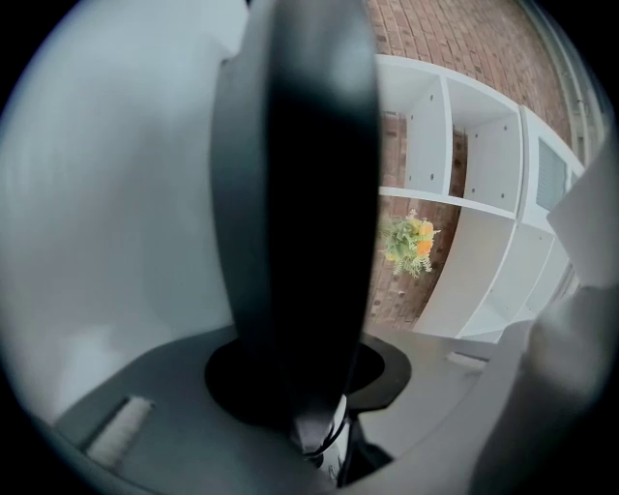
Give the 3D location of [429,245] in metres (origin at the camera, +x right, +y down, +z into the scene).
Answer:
(0.281, 0.000, 0.286)

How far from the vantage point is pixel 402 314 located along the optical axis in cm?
72.0

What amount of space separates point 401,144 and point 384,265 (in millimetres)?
513

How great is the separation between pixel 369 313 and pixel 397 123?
36.66 inches

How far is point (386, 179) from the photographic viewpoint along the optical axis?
49.4cm

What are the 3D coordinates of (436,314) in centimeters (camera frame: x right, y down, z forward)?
(54.9, 30.3, 47.9)

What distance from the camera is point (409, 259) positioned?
0.324 m

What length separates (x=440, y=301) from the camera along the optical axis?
47.5 centimetres

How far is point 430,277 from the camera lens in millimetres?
594

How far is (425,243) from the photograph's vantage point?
28.2 cm

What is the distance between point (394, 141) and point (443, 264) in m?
0.589

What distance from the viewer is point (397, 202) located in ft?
1.689

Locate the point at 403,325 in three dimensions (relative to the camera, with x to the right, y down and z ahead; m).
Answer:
(0.585, 0.503, 0.753)

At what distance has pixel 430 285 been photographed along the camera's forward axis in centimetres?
60.9

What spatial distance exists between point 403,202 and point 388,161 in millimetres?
169

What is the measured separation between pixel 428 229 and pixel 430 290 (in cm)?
57.0

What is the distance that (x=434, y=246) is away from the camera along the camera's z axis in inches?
21.06
